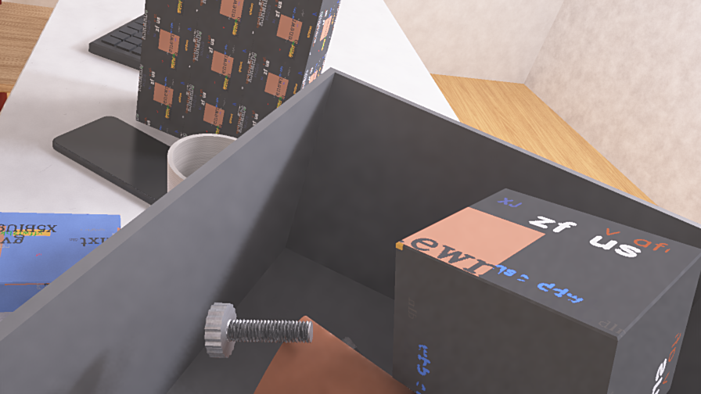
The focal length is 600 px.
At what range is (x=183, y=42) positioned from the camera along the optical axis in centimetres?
55.1

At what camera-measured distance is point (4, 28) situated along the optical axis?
142.7 centimetres

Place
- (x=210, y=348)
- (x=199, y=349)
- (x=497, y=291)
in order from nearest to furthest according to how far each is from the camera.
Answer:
(x=497, y=291)
(x=210, y=348)
(x=199, y=349)

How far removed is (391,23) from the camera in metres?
1.079

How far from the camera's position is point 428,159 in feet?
1.407

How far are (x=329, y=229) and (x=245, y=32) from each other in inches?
7.51

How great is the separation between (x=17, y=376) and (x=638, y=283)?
22.7cm

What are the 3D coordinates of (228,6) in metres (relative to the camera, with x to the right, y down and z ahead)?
(-0.106, -0.165, 0.521)

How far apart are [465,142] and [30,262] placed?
0.989ft

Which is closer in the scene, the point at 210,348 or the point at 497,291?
the point at 497,291

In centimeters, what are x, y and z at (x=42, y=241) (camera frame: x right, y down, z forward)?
(-21.2, 3.1, 41.4)

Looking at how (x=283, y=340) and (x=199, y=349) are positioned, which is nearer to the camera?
(x=283, y=340)

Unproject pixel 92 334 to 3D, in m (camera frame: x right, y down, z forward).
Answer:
(-0.105, 0.056, 0.246)

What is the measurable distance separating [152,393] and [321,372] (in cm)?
13.9

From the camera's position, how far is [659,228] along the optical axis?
394 millimetres

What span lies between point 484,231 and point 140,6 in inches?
28.64

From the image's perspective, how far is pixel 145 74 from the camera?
581 mm

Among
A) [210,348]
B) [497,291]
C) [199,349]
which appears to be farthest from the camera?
[199,349]

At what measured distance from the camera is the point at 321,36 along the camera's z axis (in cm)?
53.6

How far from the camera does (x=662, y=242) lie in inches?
10.22

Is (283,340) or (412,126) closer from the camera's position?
(283,340)

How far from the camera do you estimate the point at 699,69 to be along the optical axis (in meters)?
2.516
